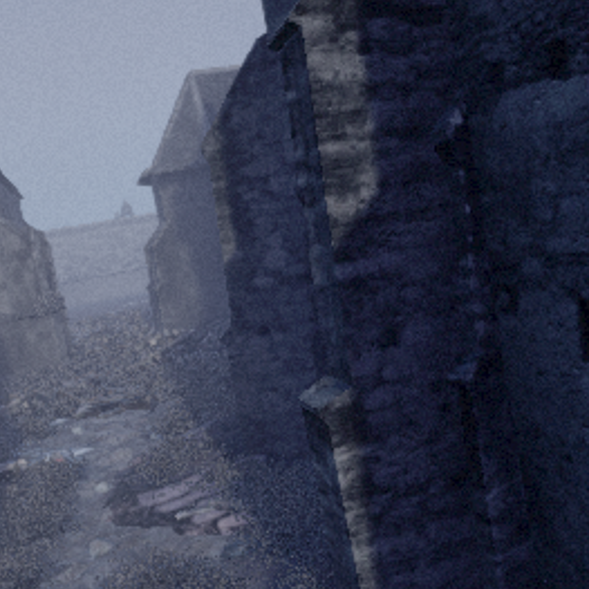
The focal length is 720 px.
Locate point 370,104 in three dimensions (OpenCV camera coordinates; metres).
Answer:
(0.57, -1.41, 5.31)

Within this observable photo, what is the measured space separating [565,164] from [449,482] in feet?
8.42

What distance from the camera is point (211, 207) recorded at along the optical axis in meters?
31.1

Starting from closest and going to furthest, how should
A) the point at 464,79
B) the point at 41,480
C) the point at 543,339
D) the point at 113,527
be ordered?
1. the point at 543,339
2. the point at 464,79
3. the point at 113,527
4. the point at 41,480

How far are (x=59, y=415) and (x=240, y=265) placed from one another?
30.9 ft

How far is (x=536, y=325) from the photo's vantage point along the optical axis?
201 inches

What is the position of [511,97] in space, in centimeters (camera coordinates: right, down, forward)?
(148, -134, 487)

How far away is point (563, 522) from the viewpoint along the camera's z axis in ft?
17.3

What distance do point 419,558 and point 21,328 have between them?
2269cm

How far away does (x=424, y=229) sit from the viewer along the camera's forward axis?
17.9 feet

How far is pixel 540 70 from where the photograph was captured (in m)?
4.53

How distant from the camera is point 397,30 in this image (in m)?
5.36

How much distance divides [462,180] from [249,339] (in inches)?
219

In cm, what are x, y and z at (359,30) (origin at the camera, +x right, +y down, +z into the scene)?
(48, -195, 528)

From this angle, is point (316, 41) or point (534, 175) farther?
point (316, 41)

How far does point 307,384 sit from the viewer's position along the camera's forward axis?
10.2m

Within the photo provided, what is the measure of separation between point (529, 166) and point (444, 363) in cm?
162

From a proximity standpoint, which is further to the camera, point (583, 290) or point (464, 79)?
point (464, 79)

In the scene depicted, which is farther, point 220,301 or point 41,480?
point 220,301

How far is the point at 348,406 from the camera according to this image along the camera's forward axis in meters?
5.32

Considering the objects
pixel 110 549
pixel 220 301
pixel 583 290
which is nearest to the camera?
pixel 583 290

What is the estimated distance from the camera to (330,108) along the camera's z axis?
17.2 feet

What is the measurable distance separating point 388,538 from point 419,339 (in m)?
1.53
